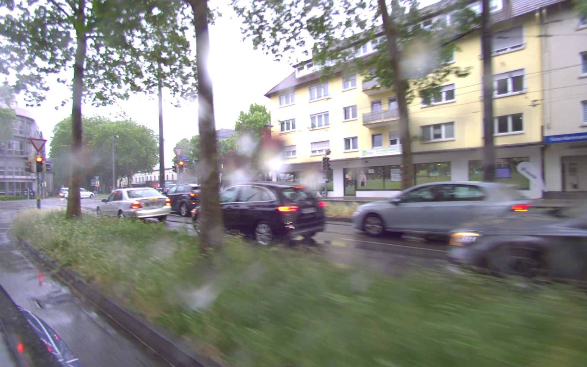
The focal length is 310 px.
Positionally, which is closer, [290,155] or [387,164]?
[387,164]

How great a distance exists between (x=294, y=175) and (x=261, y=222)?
82.3ft

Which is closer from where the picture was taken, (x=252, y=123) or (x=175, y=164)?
(x=252, y=123)

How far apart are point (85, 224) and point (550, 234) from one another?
9960mm

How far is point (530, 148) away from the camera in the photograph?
19082 millimetres

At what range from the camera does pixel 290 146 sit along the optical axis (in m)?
32.5

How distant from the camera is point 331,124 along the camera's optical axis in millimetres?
28958

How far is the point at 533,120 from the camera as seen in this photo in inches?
748

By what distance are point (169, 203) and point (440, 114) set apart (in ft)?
65.4

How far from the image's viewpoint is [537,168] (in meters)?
18.5

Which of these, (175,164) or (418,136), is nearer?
(418,136)

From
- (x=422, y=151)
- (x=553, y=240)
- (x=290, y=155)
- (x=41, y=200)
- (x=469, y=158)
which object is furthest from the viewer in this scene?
(x=41, y=200)

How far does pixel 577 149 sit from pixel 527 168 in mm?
2461

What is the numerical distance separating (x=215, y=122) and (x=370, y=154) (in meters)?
21.8

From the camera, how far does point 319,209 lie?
725cm

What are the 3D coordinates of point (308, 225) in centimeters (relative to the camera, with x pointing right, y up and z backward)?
(45, -99, -719)

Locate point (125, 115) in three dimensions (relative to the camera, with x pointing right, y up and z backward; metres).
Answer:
(-8.38, 3.32, -15.62)

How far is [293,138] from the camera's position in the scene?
3214cm

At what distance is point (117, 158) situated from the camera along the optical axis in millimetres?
78631

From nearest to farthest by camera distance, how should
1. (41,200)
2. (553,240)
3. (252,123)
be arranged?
(553,240) < (252,123) < (41,200)

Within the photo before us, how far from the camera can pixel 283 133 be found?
33387 millimetres

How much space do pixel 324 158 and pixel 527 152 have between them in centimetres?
1554

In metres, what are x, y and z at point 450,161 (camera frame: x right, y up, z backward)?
(11.72, 1.48, -22.17)
